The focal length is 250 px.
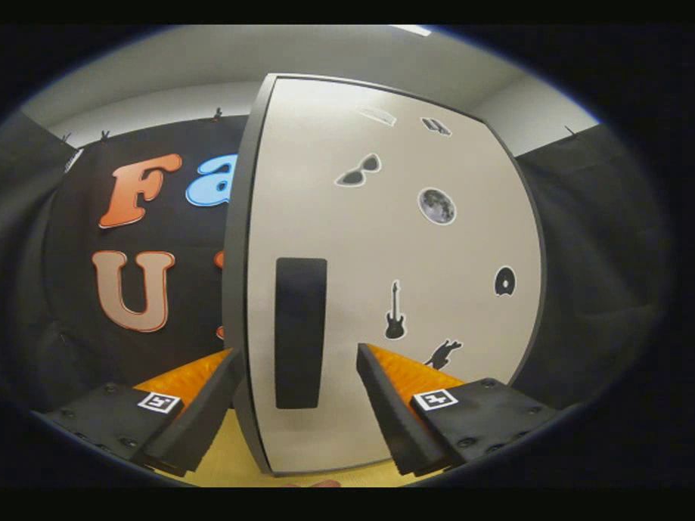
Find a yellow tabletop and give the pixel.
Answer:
(227, 460)

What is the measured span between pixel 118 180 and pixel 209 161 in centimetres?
36.9

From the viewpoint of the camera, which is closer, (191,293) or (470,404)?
(470,404)

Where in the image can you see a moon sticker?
(436, 206)

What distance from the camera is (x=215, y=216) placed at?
2.187ft

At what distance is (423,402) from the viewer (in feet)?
0.262

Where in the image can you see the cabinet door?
(394,249)

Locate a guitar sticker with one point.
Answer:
(394, 311)

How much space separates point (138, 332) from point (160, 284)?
0.206m

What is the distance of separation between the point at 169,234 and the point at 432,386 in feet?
2.583

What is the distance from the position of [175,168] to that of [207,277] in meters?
0.464

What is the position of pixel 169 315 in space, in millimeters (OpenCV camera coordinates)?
(-518, 190, 579)

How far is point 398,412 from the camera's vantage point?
0.265 ft

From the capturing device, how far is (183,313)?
0.594 metres

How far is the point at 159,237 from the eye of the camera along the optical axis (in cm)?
59.6

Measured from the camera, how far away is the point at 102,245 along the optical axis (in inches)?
20.43

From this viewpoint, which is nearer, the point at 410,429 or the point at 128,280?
the point at 410,429

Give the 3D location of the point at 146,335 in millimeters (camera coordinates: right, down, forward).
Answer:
(-607, 270, 544)

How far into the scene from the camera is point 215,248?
2.141 feet

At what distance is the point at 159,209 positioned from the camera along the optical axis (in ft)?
1.987

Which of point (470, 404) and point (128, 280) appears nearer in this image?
point (470, 404)
